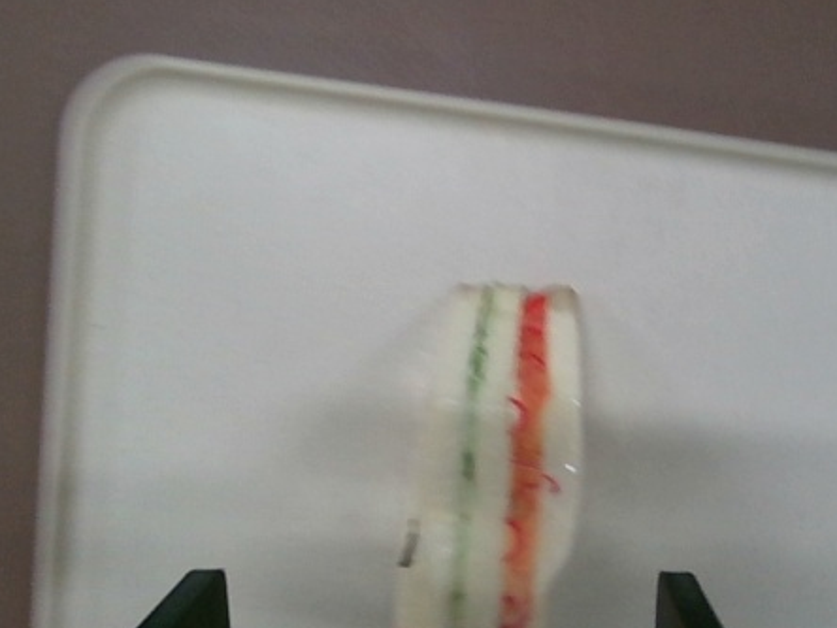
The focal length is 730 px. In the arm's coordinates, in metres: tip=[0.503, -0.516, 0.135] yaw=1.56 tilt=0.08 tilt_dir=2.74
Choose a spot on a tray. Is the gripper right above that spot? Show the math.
Tray: pixel (809, 321)
Spot straight below the gripper: (457, 489)
Gap right in the picture ≈ 0.141 m
Gap up in the picture ≈ 0.051 m
Picture right, in the arm's axes = (cos(yaw), sin(yaw)) = (cos(1.56), sin(1.56)) = (0.011, 1.000)
Picture up, in the arm's axes = (-sin(yaw), cos(yaw)) = (-1.000, 0.011)
Move = gap right * picture right + gap up * picture up = 0.141 * (0.011, 1.000) + 0.051 * (-1.000, 0.011) = (-0.049, 0.142) m
Goal = tip + move = (0.503, -0.516) + (-0.049, 0.142) = (0.454, -0.374) m
Distance to move = sqrt((-0.049)^2 + 0.142^2) = 0.150 m
Lined up (within 0.02 m)? 0.150 >= 0.02, so no
